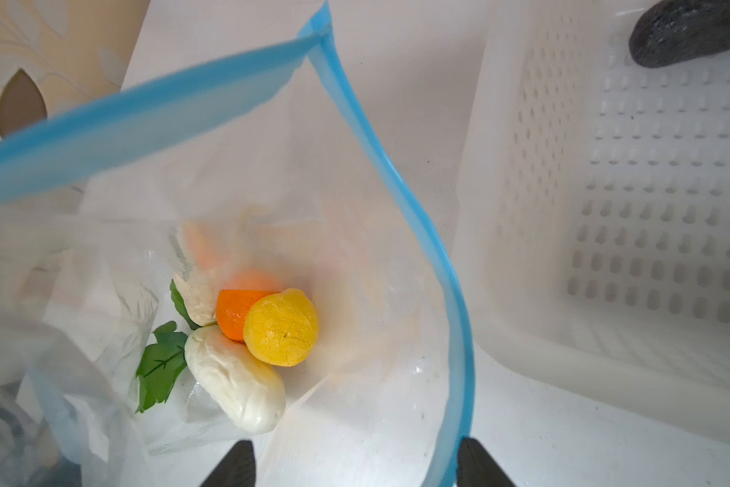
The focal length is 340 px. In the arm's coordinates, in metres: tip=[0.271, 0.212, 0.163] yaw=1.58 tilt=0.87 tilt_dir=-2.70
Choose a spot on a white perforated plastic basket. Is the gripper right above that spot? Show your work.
White perforated plastic basket: pixel (639, 242)
Going straight down, the gripper lands at: (455, 412)
Offset right in the picture: about 0.116 m
Offset up in the picture: about 0.090 m
Picture right, in the arm's axes = (cos(yaw), sin(yaw)) = (cos(1.58), sin(1.58)) = (-0.009, 1.000)
Picture up, in the arm's axes = (-sin(yaw), cos(yaw)) = (-1.000, -0.009)
Move = offset right * picture right + offset up * picture up = 0.116 * (-0.009, 1.000) + 0.090 * (-1.000, -0.009) = (-0.091, 0.115) m
New position = tip + move = (0.271, 0.212) + (-0.091, 0.115) = (0.180, 0.327) m
Length of the move = sqrt((-0.091)^2 + 0.115^2) = 0.147 m
Lined up (within 0.02 m)? 0.147 >= 0.02, so no
